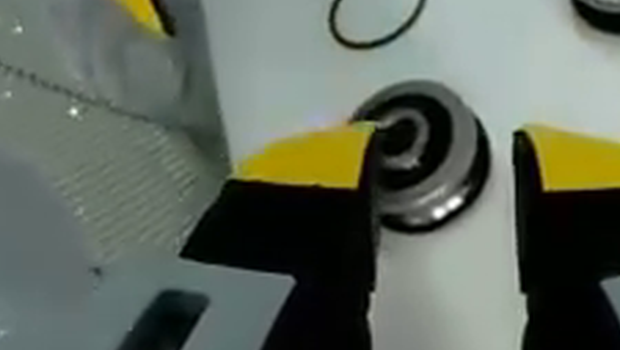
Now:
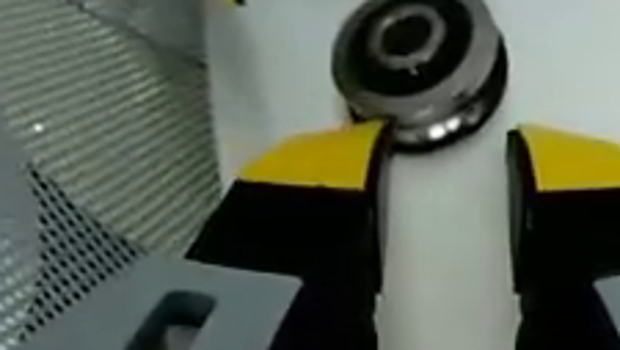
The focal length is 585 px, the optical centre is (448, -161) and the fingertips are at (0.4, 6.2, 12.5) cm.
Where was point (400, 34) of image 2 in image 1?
[392, 136]
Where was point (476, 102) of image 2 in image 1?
[464, 185]
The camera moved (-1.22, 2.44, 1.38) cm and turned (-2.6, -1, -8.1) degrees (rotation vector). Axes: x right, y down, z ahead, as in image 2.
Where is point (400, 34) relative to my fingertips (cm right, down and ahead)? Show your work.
In image 1: (392, 136)
Lens distortion: too large to triangulate
Depth ~ 13.2 cm
Right of the camera ~ -1.1 cm
Down from the camera ~ 4.6 cm
From the fingertips = (right, down, depth) - fingertips = (-1.1, 4.6, 13.2) - (0.4, 6.2, 12.5) = (-1.5, -1.6, 0.7) cm
Between the fingers? maybe
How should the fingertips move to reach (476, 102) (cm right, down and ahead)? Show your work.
In image 1: (464, 185)
Lens distortion: too large to triangulate
Depth ~ 12.1 cm
Right of the camera ~ 0.6 cm
Down from the camera ~ 5.9 cm
From the fingertips = (right, down, depth) - fingertips = (0.6, 5.9, 12.1) - (0.4, 6.2, 12.5) = (0.2, -0.3, -0.4) cm
Between the fingers? yes
